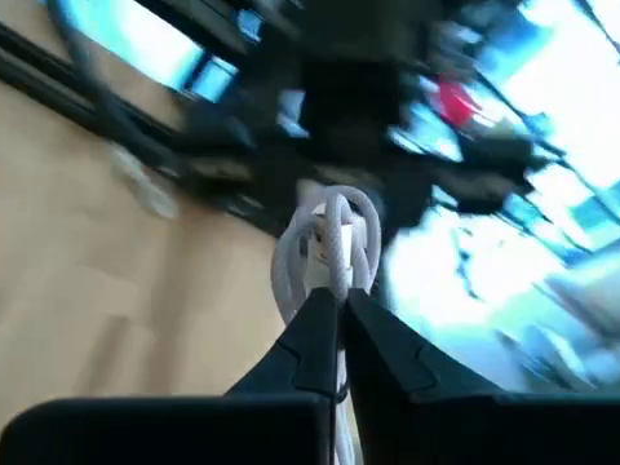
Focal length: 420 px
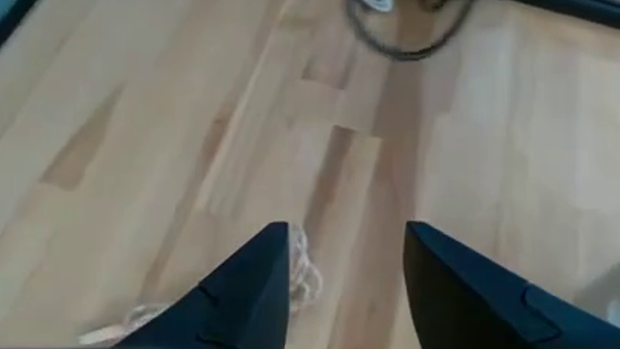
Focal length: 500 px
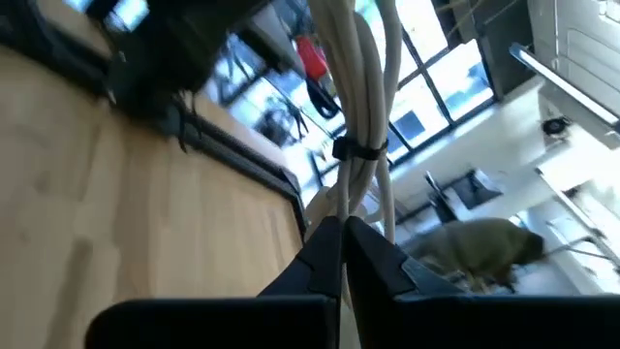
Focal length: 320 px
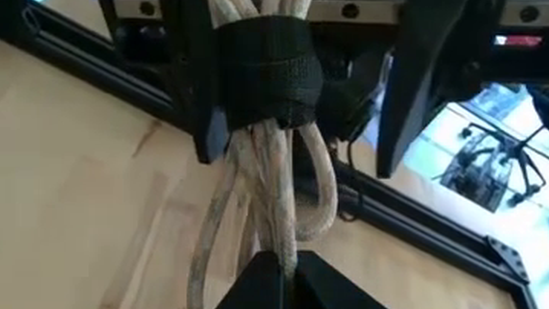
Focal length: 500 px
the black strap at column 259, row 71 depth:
10.0 centimetres
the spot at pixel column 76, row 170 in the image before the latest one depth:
34.7 centimetres
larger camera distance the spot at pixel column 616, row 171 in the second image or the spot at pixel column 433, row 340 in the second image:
the spot at pixel column 616, row 171 in the second image
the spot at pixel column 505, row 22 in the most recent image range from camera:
18.2 centimetres
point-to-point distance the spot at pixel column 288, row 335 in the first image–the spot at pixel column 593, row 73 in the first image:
403.3 centimetres
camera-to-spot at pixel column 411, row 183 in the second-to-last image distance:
452.3 centimetres
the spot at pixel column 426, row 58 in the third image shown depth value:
394.3 centimetres
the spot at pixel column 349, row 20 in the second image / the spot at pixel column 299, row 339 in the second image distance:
31.5 centimetres
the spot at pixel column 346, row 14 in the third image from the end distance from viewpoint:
50.5 centimetres
